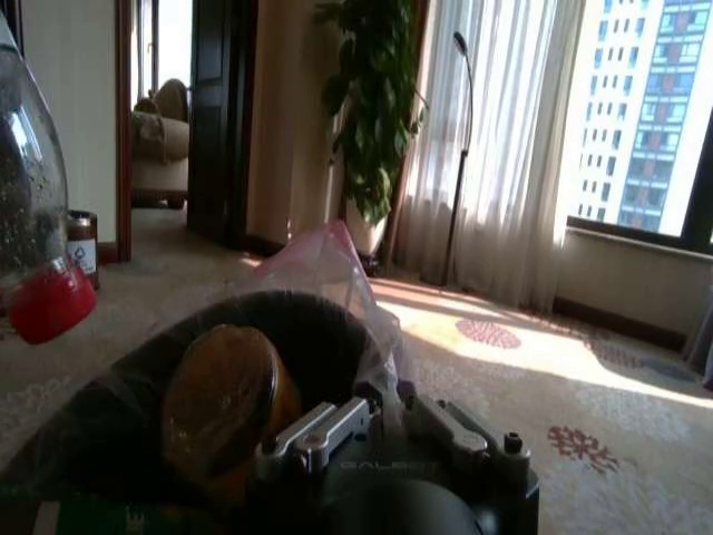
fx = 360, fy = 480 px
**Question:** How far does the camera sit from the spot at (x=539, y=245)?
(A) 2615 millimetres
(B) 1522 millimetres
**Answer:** A

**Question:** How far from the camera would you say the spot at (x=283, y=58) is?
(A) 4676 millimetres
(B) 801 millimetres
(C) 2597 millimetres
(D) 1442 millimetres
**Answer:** C

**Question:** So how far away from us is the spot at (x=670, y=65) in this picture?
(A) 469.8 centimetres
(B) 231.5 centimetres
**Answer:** B

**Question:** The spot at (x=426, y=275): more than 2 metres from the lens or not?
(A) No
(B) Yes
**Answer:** B

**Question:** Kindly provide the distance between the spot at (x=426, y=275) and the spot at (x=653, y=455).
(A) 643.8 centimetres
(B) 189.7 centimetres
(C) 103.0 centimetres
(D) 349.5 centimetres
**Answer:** B

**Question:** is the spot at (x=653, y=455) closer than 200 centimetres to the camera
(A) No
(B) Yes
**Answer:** B

